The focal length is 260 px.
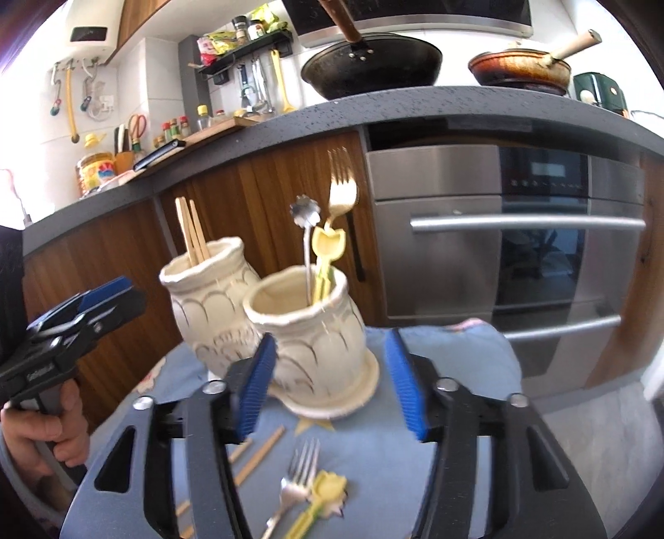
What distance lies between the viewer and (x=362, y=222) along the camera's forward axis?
388 mm

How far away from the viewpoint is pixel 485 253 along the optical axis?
14.01 inches

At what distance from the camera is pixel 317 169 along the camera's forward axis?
14.56 inches

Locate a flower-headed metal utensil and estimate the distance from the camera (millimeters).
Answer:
[305,210], 223 millimeters

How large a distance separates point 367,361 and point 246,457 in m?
0.146

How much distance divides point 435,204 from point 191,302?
1.107 feet

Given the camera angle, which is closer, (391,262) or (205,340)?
(205,340)

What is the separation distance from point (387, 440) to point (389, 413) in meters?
0.027

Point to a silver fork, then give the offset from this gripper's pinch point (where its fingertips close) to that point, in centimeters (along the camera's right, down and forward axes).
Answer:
(297, 481), offset (-2.8, 12.5, 2.0)

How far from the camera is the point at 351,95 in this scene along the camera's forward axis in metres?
0.478

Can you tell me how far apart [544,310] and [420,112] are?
0.425m

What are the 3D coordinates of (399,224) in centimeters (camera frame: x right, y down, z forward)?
(10.2, -7.5, 37.8)

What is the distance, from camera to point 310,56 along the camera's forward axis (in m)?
0.707

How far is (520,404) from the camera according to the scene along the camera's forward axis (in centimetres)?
6.0

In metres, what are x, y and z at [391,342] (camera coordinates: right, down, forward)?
(0.028, 0.033, 0.117)

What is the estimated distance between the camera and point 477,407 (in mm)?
64

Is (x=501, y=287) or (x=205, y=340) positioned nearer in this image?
(x=205, y=340)

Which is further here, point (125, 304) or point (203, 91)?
point (203, 91)

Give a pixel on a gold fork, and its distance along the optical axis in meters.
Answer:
[342,187], 0.210 meters

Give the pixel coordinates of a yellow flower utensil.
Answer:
(324, 496)

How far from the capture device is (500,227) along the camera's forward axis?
29.2cm

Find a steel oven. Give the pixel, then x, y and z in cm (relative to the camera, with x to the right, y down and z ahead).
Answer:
(506, 257), at (28.6, -2.7, 34.9)
